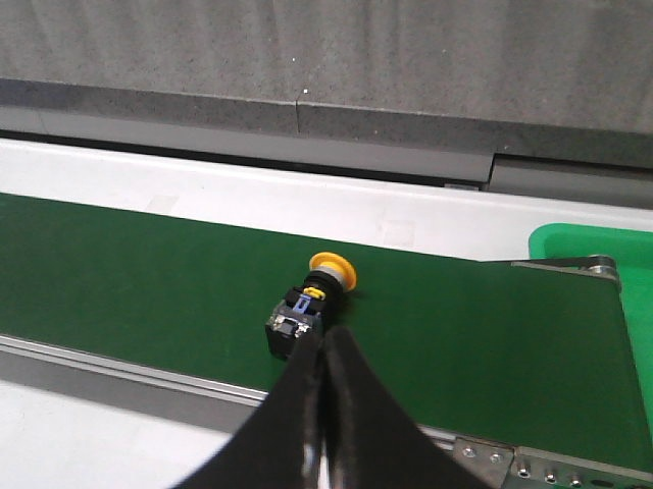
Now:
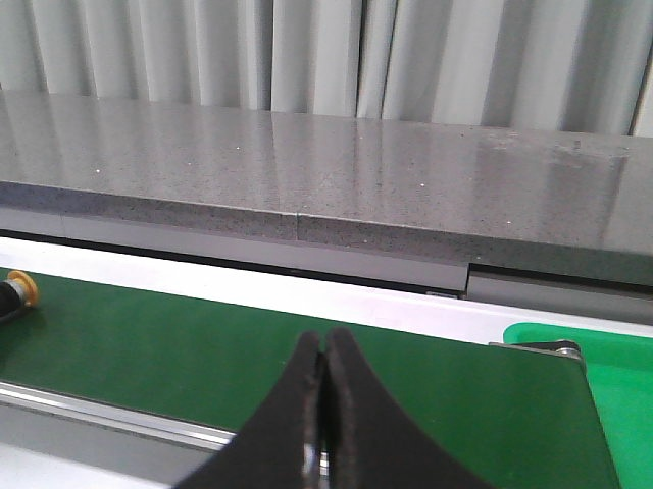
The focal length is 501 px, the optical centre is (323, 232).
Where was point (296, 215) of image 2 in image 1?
[295, 104]
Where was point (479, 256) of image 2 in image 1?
[506, 145]
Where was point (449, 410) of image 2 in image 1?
[465, 351]
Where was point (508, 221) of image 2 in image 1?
[544, 99]
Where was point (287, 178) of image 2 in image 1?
[284, 51]
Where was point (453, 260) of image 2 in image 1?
[476, 150]
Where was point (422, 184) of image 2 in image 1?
[444, 50]
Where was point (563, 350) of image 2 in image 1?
[597, 269]
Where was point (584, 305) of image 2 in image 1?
[622, 193]
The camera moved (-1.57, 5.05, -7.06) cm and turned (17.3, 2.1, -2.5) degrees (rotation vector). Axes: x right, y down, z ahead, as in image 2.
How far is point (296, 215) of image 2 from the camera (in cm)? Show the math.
Same point in image 1: (295, 104)
Lens distortion: small
Without the rotation = (295, 104) rotated by (-17.3, -2.1, 2.5) degrees = (280, 256)
Parallax in y = 256 - 215 = 41 px
Pixels from centre = 256 - 232 = 24 px
Depth = (focal length × move down - pixels from centre × move ahead) / parallax = (501 × 5.05 - 24 × (-7.06)) / 41 = (2530.05 - (-169.44)) / 41 = 2699.49 / 41 = 65.8 cm
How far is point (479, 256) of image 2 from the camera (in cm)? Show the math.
Same point in image 1: (506, 145)
Lens distortion: small
Without the rotation = (506, 145) rotated by (-17.3, -2.1, 2.5) degrees = (485, 305)
Parallax in y = 305 - 256 = 49 px
Pixels from centre = 305 - 232 = 73 px
Depth = (focal length × move down - pixels from centre × move ahead) / parallax = (501 × 5.05 - 73 × (-7.06)) / 49 = (2530.05 - (-515.38)) / 49 = 3045.43 / 49 = 62.2 cm
